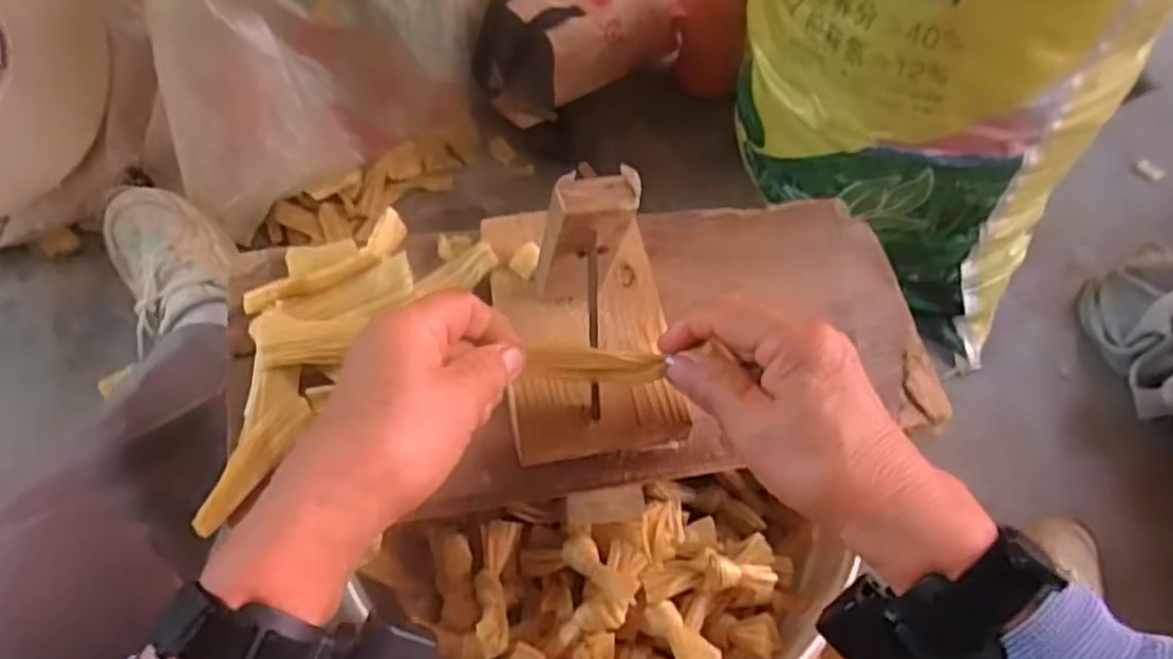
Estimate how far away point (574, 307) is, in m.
0.337
